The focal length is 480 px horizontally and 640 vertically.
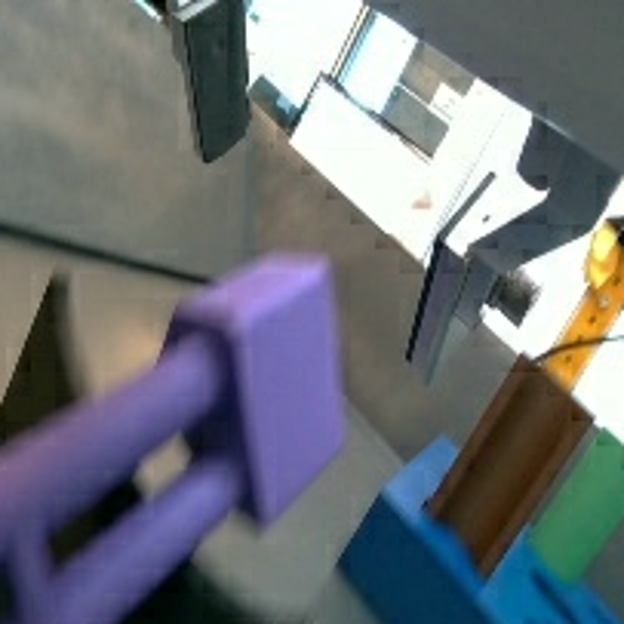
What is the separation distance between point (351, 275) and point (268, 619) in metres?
0.472

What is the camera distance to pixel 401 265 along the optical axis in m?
0.569

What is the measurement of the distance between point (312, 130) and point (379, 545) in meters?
1.825

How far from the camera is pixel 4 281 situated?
0.926 feet

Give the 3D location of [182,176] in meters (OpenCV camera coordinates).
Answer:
(-0.137, -0.107, 0.504)

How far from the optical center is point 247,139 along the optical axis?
64.0 centimetres

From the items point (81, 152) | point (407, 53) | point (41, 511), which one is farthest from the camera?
point (407, 53)

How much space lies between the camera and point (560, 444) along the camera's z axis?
0.919ft

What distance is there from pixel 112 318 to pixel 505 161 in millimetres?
1670

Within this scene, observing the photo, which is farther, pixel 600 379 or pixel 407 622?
pixel 600 379

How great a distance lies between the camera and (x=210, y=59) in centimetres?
14.4

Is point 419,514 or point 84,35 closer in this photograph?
point 419,514

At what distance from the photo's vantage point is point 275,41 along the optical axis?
338.4 cm

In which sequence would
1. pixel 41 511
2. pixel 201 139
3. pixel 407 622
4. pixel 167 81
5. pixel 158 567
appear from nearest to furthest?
pixel 41 511, pixel 158 567, pixel 201 139, pixel 407 622, pixel 167 81

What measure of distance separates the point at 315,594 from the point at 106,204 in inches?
11.39

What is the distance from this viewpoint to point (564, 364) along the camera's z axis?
54.6 centimetres

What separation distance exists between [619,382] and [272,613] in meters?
2.091

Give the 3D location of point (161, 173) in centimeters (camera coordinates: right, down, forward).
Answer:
(-15.0, -10.3, 47.3)

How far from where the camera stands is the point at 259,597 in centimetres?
23.8

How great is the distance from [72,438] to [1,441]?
0.272ft

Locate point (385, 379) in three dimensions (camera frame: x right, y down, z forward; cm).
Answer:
(8.3, 5.8, 54.7)

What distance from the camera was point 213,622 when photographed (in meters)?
0.126

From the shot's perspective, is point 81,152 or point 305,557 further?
point 81,152
